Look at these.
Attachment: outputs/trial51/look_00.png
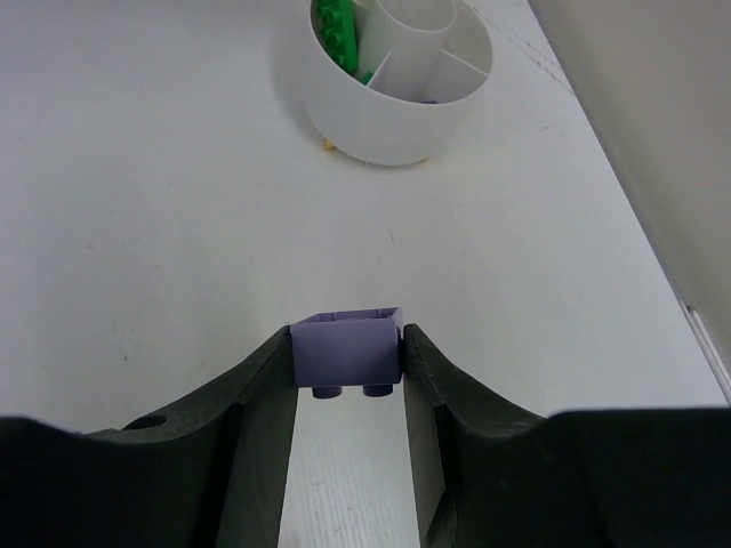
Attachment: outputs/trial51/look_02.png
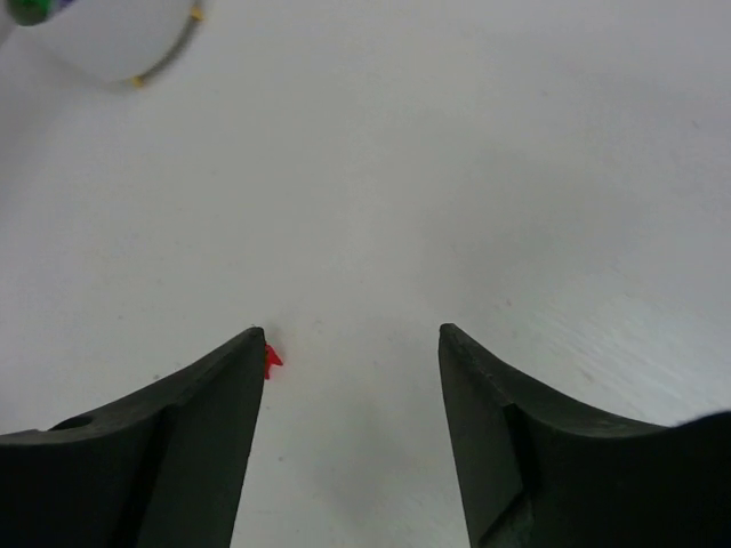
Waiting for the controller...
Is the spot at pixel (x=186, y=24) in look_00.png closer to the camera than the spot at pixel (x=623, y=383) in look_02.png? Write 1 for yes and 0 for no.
0
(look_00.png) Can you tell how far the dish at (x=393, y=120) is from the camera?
roughly 33 cm
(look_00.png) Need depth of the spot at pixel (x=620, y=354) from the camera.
roughly 39 cm
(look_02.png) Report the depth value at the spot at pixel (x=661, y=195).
roughly 25 cm
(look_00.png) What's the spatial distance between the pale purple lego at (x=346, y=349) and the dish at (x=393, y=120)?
roughly 24 cm
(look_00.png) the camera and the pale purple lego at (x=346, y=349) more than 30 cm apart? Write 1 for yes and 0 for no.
0
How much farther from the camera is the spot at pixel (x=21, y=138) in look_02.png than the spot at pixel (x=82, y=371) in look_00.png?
23 cm
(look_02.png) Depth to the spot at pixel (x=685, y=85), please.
roughly 26 cm
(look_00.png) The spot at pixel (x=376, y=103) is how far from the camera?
roughly 31 cm
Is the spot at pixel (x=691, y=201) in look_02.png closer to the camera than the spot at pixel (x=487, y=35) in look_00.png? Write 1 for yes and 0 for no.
1
